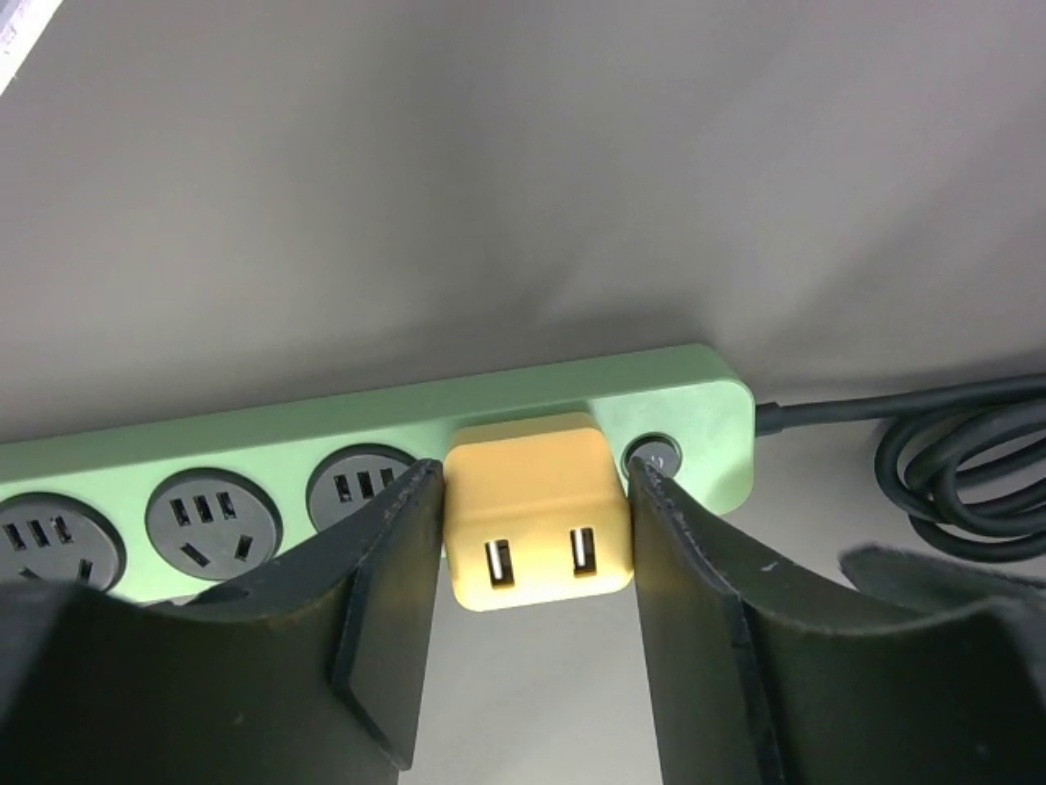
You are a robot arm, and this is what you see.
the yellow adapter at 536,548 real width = 40 millimetres
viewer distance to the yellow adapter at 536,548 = 138 millimetres
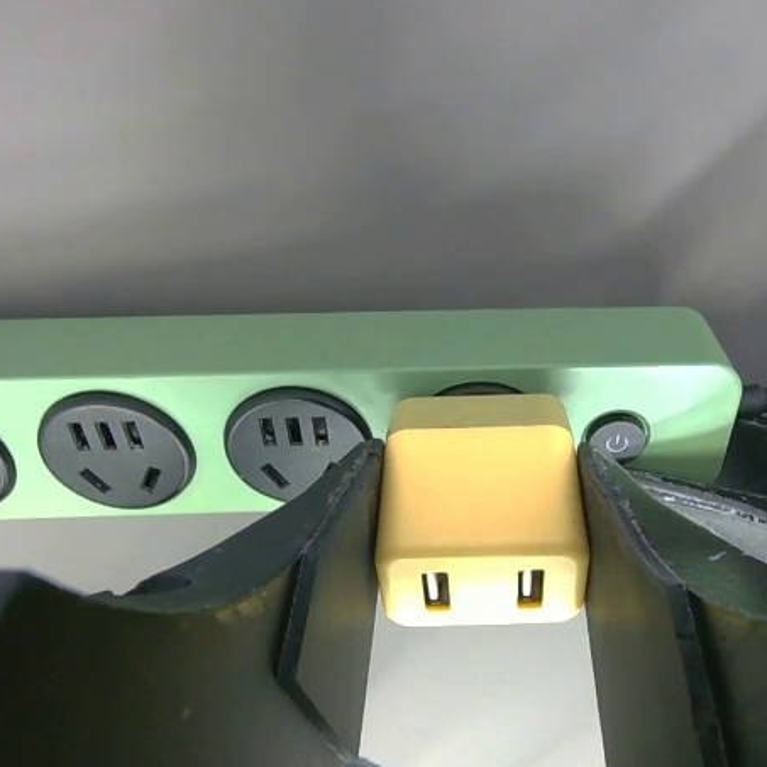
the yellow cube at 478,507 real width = 39 millimetres
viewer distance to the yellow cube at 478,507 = 127 millimetres
